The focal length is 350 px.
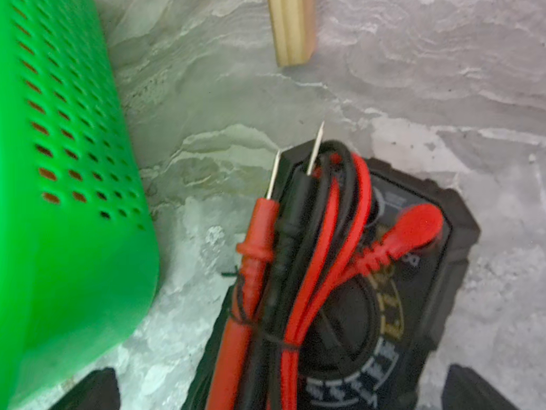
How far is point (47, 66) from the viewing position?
0.125 meters

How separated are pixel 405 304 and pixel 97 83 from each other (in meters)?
0.160

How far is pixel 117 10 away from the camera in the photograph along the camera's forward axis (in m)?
0.206

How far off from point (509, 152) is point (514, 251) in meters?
0.032

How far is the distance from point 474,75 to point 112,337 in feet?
0.554

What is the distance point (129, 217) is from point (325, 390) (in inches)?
3.76

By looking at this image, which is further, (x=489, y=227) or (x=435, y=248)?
(x=489, y=227)

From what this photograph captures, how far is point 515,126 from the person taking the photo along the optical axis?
0.122 m

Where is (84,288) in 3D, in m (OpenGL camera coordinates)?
(-0.059, -0.024, -0.114)

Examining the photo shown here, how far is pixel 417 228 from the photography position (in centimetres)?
9.1

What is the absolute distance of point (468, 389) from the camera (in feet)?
0.285

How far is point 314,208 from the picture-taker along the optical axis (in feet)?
0.325

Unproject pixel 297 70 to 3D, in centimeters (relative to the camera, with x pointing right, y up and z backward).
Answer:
(1.1, 5.7, -15.7)

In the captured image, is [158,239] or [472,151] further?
[158,239]

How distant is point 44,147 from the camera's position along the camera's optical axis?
106 mm

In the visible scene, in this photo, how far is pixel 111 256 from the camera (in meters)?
0.128

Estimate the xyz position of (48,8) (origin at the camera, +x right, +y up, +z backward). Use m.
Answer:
(-0.091, 0.075, -0.144)

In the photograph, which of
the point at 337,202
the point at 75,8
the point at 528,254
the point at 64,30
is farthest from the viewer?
the point at 75,8

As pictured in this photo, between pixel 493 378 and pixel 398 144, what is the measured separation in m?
0.082

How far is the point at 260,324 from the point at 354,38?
116 millimetres

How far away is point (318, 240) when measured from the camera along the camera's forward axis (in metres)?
0.096

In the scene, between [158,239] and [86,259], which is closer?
[86,259]

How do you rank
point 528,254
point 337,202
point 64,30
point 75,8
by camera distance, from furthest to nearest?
1. point 75,8
2. point 64,30
3. point 528,254
4. point 337,202
